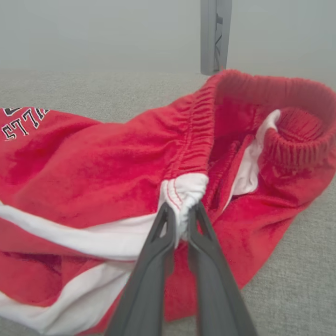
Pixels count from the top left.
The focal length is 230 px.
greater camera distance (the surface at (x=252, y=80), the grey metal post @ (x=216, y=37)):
the grey metal post @ (x=216, y=37)
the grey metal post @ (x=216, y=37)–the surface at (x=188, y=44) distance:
69 mm
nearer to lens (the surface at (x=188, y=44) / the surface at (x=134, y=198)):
the surface at (x=134, y=198)
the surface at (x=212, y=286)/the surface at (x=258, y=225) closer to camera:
the surface at (x=212, y=286)
